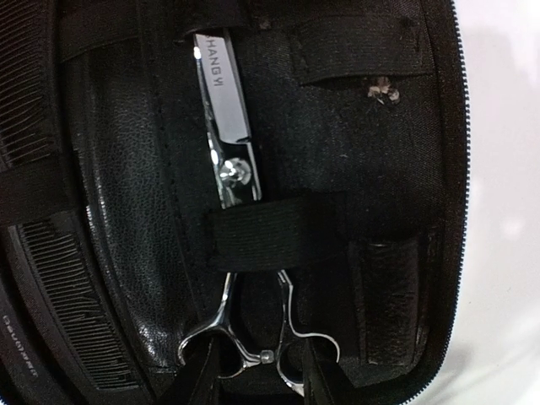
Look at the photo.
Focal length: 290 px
Question: Which half of a mirrored copy of this photo contains the part of the case at (380, 169), right or left? Format: JSON
Answer: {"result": "left"}

Question: Scanning this image left to right, as in English, would you reach the case at (380, 169) before or after the centre? Format: JSON
Answer: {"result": "after"}

